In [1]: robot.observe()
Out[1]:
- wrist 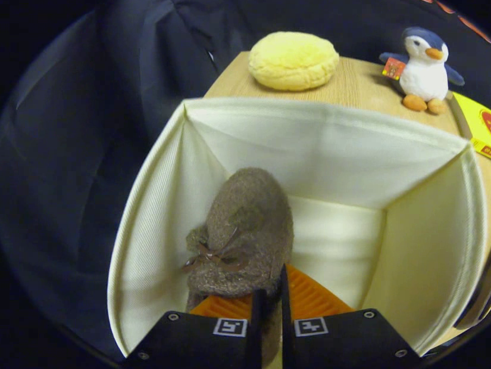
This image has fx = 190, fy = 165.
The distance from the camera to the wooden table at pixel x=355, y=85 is 0.31 m.
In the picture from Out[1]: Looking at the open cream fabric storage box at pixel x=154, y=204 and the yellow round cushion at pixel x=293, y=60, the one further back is the yellow round cushion.
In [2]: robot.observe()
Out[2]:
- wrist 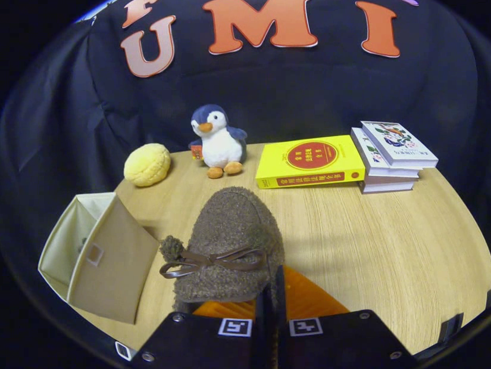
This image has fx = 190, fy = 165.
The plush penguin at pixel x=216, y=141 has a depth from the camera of 0.53 m.
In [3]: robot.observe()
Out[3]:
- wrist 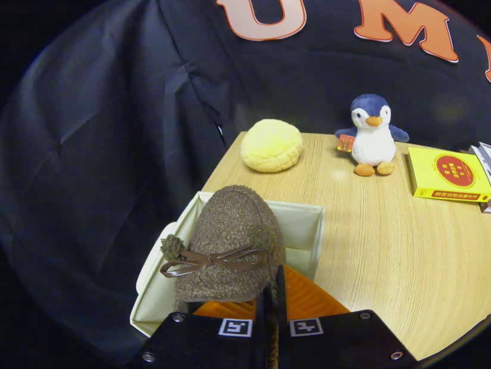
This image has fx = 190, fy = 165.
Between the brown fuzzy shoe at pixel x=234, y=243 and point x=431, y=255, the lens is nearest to the brown fuzzy shoe at pixel x=234, y=243.
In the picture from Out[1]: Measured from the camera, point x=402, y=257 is 0.12 m away.
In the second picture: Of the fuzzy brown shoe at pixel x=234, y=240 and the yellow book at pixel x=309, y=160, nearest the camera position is the fuzzy brown shoe.
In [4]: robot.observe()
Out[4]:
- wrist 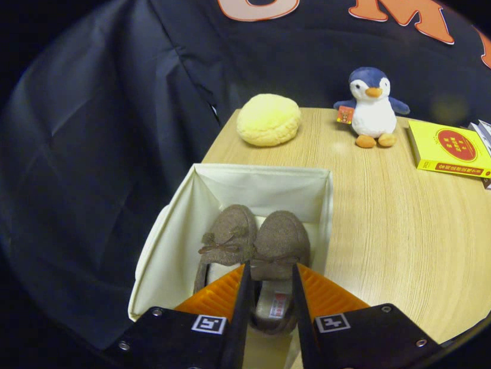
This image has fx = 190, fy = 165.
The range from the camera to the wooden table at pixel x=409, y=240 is 0.25 m.
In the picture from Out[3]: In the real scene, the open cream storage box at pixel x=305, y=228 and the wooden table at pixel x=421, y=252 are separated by 0.28 m, point to point.
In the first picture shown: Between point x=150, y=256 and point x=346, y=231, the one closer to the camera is point x=150, y=256.
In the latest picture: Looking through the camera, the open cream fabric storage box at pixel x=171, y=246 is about 0.24 m away.
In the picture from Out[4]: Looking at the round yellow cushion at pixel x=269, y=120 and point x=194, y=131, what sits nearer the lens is the round yellow cushion at pixel x=269, y=120.
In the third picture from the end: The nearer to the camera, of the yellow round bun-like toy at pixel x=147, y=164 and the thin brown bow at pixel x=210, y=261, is the thin brown bow.
